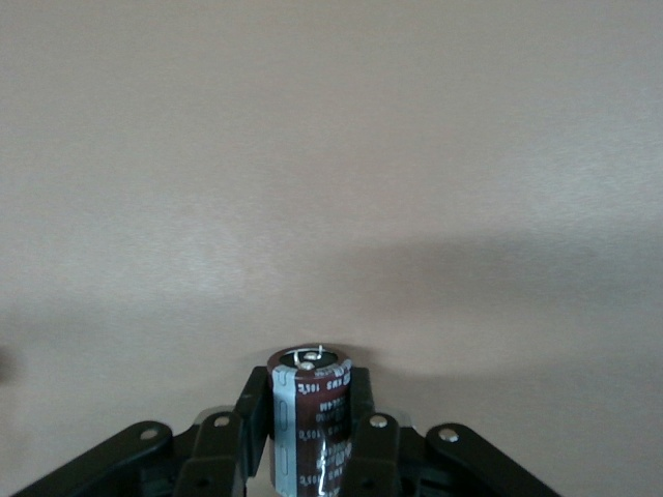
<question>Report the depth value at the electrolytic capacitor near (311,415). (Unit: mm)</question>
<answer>133 mm.</answer>
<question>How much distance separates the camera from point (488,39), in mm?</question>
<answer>Estimated at 165 mm.</answer>
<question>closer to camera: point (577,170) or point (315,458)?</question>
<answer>Point (315,458).</answer>
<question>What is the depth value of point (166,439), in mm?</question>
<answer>Somewhere near 108 mm.</answer>
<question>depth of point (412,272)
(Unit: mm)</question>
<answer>It's about 165 mm away.</answer>
